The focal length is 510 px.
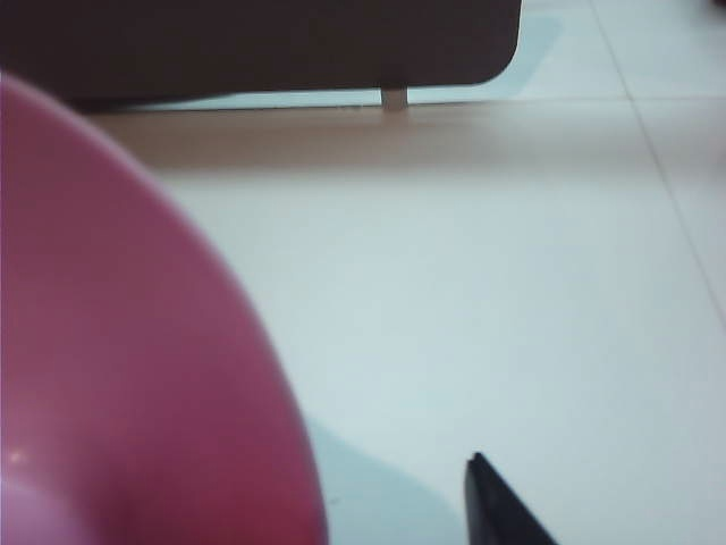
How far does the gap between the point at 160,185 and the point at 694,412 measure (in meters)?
0.381

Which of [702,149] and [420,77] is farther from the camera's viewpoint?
[420,77]

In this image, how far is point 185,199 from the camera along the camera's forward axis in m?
0.408

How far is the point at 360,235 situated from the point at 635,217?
183 millimetres

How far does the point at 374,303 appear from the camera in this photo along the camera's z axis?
0.312m

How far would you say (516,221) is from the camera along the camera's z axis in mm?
351

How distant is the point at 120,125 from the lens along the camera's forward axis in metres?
0.504

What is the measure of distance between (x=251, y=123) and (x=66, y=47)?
0.569ft

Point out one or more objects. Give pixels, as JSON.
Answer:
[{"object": "can", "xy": [125, 341]}]

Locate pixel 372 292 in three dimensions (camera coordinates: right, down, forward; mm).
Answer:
(2, 13, 319)

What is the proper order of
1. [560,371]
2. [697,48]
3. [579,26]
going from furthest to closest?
[579,26]
[697,48]
[560,371]

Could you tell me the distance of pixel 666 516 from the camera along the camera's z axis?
0.214 metres

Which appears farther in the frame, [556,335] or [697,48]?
[697,48]

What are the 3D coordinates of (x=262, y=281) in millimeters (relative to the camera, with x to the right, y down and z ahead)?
(-70, 7, 336)

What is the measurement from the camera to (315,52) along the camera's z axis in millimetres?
438

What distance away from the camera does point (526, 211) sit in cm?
35.7

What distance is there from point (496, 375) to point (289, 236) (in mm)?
173

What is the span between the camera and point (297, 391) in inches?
10.82
